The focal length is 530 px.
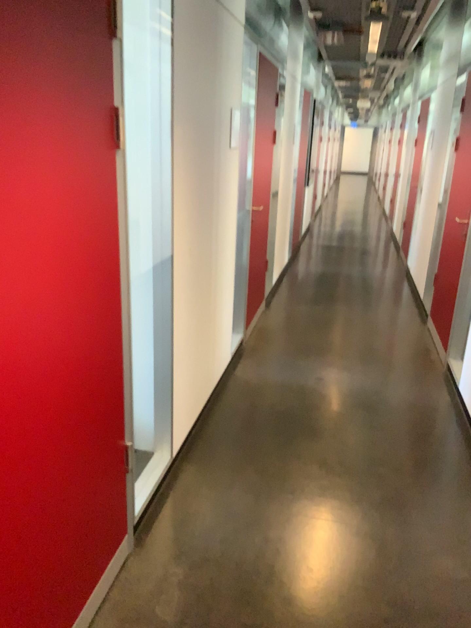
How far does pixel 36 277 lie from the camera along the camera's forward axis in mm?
1224

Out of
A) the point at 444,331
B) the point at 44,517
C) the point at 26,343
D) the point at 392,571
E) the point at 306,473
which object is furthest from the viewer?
the point at 444,331

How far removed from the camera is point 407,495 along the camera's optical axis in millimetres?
2473

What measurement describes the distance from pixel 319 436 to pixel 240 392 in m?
0.65

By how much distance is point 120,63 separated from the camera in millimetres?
1539

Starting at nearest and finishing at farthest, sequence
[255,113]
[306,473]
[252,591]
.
1. [252,591]
2. [306,473]
3. [255,113]

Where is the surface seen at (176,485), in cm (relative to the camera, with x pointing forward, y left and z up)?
(245, 27, -83)

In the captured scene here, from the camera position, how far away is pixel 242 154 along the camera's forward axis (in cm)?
362

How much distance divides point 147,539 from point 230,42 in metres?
2.34

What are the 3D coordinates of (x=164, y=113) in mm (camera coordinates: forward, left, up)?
(1943, 259, 718)

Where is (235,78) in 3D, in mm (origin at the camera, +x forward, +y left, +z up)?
(2705, -5, 1177)

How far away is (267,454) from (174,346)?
86 centimetres

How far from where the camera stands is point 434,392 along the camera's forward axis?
11.5ft

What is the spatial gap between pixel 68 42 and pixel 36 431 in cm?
94

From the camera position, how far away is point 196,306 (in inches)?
104

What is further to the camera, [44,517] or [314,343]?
[314,343]

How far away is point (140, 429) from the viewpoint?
1947 mm

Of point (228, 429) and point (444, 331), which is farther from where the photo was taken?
point (444, 331)

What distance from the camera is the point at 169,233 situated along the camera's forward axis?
6.61ft

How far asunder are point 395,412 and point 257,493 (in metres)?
1.21

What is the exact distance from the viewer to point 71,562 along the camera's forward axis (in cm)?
156

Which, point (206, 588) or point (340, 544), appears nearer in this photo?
point (206, 588)

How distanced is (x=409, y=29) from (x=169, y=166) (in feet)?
7.47
